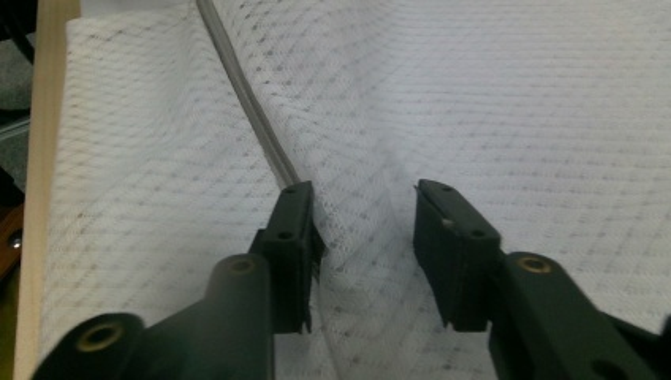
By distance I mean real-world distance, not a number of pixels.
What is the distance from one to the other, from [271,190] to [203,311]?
0.172 feet

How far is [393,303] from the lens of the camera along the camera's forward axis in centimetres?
8.5

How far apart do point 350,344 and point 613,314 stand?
68 millimetres

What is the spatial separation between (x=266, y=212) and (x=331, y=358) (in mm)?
43

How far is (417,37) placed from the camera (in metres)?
0.154

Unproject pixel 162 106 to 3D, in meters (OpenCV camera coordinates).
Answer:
(-0.071, -0.034, 0.140)

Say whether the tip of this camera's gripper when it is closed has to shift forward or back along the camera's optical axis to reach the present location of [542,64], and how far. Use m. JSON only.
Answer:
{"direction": "forward", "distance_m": 0.031}

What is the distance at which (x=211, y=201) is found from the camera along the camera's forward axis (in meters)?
0.104

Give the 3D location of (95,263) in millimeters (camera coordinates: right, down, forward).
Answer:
(-67, 21, 96)

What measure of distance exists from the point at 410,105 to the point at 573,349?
93mm

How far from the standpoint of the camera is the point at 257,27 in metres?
0.122

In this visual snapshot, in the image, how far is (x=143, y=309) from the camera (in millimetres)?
90

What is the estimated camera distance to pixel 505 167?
4.07 inches

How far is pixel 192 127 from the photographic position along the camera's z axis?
0.124 metres

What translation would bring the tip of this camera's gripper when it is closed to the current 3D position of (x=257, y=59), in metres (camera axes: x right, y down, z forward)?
(-0.036, -0.052, 0.008)

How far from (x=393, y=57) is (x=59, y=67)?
194 mm

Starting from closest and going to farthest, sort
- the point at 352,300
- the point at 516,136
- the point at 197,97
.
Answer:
the point at 352,300, the point at 516,136, the point at 197,97

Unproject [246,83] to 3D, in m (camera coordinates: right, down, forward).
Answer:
(-0.032, -0.039, 0.125)

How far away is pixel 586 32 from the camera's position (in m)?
0.156

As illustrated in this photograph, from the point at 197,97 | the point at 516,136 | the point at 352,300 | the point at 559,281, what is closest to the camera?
the point at 559,281

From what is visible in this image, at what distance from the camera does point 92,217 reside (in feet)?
0.335

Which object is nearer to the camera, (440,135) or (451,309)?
(451,309)

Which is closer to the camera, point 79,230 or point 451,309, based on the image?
point 451,309

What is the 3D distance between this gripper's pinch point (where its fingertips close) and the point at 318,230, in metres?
0.026

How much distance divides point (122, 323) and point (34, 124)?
18.4 cm

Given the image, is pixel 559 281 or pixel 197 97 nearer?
pixel 559 281

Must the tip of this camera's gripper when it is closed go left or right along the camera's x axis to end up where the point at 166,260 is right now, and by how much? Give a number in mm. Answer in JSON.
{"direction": "left", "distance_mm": 56}
